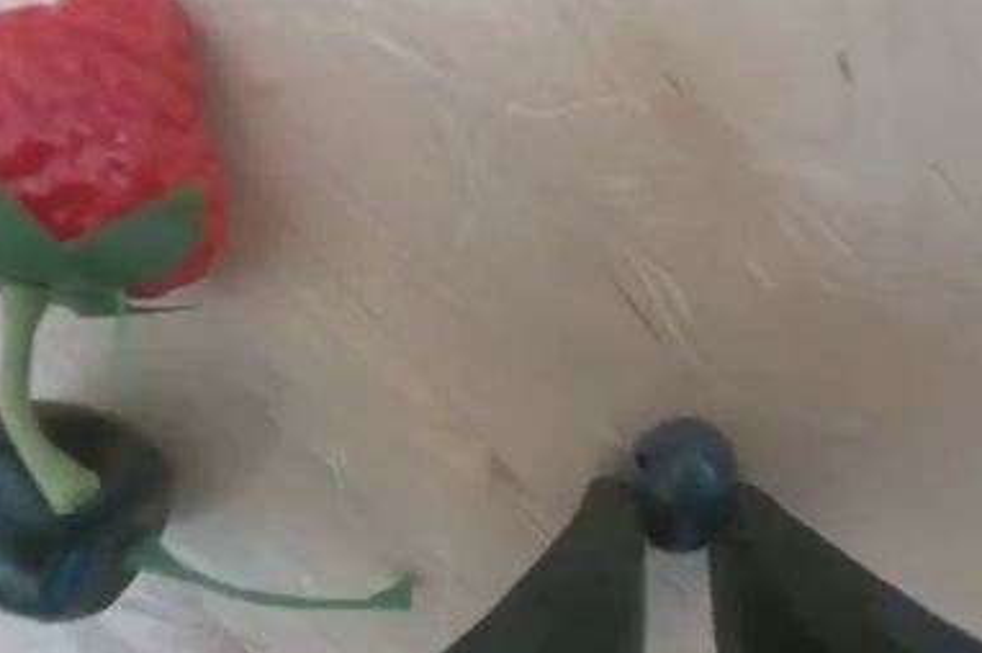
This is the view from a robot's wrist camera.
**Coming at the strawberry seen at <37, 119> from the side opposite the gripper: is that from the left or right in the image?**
Left

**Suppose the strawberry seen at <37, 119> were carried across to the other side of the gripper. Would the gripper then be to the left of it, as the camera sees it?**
Yes

